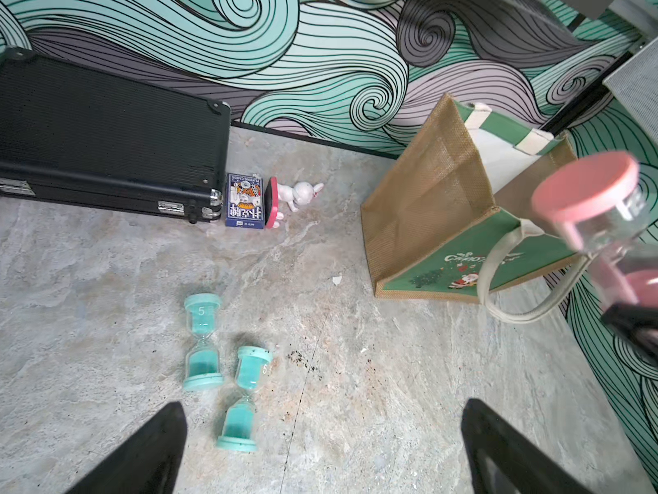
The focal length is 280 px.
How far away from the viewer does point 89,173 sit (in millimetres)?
333

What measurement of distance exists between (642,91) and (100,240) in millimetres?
926

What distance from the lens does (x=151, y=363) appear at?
31.7 centimetres

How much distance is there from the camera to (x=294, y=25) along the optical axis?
0.474m

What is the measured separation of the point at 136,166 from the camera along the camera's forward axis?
1.179 ft

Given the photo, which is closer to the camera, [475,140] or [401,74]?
[475,140]

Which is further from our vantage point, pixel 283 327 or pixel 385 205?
pixel 385 205

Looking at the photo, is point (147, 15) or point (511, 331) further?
point (511, 331)

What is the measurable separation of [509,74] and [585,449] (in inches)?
27.30

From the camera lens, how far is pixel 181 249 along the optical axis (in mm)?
391

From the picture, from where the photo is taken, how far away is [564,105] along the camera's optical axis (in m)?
0.701

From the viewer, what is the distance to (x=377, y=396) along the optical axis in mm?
395

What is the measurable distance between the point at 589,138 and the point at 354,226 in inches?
24.08

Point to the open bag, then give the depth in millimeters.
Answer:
(421, 205), 396 millimeters

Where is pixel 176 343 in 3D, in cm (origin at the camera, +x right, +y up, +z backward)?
(-18.9, -11.1, -33.5)

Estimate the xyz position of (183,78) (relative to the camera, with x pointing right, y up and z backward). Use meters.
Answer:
(-0.263, 0.284, -0.497)

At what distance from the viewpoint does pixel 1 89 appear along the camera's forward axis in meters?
0.341

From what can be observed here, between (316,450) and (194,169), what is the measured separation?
384 mm
